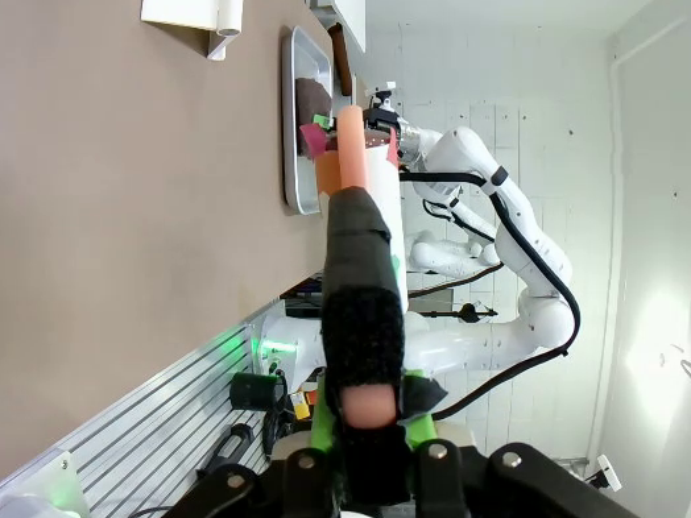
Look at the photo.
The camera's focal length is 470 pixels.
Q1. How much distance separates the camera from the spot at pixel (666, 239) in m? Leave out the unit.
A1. 2.66

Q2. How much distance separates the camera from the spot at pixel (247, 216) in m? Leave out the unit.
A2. 0.69

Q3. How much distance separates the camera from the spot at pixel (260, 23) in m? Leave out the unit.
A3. 0.70

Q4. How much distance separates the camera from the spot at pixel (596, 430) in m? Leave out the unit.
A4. 3.77

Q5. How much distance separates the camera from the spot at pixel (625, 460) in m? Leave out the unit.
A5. 3.10

